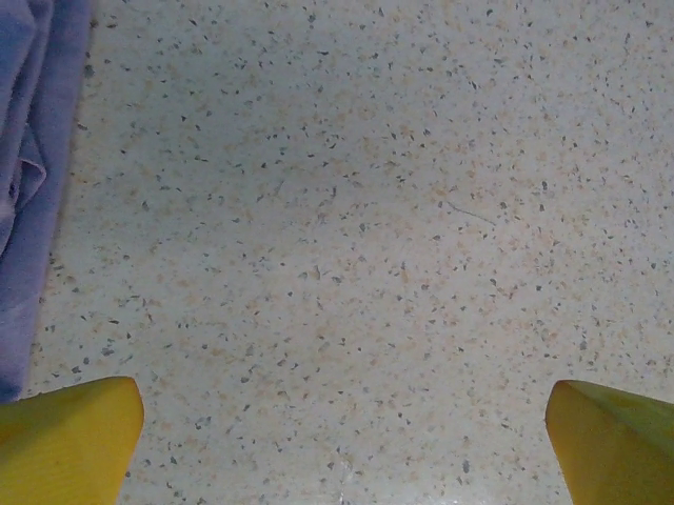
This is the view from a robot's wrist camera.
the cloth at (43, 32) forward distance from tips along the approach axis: 8.8 cm
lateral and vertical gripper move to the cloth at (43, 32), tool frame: 10.3 cm left, 7.7 cm up
